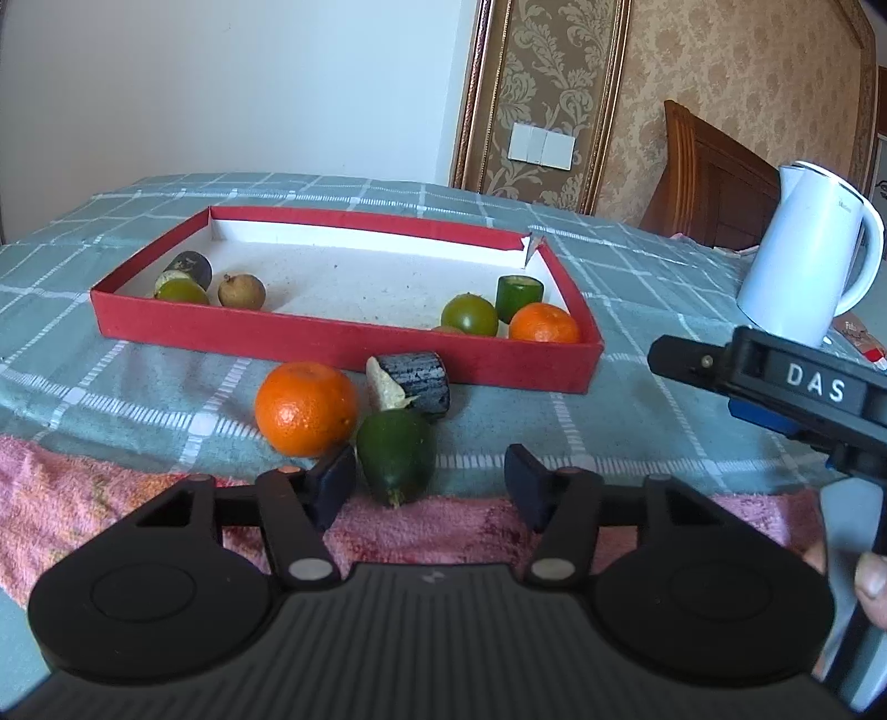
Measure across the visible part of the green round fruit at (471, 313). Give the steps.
Physical span ≈ 3.2 cm
Endpoints: (446, 305), (497, 322)
Span in pixels = √((497 − 446)² + (322 − 305)²) = 54 px
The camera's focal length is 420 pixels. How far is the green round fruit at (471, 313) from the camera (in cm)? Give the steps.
Distance = focal length × physical span / span in pixels = 420 × 3.2 / 54 = 24.9 cm
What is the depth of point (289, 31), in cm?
65.0
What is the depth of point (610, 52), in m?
0.767
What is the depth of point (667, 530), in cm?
6.6
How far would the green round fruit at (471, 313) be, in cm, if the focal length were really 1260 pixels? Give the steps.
Distance = focal length × physical span / span in pixels = 1260 × 3.2 / 54 = 74.7 cm
